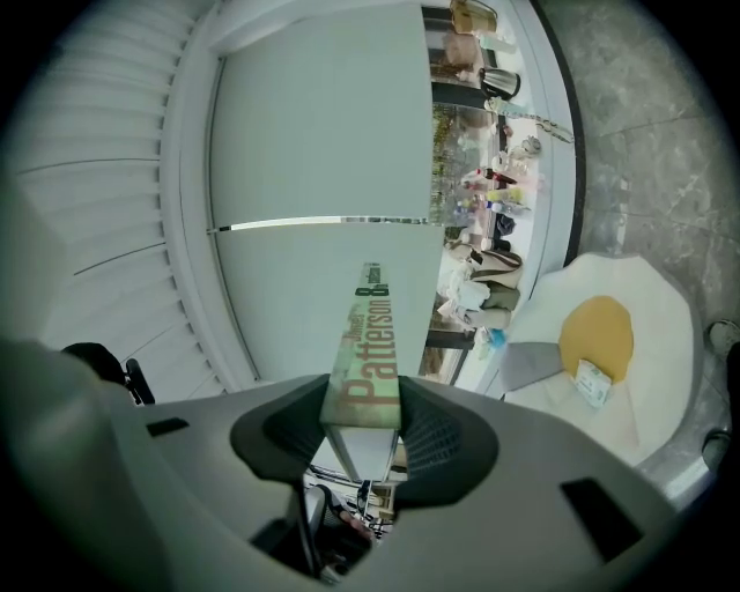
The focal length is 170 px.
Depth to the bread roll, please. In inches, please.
Not found
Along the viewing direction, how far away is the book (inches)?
4.8
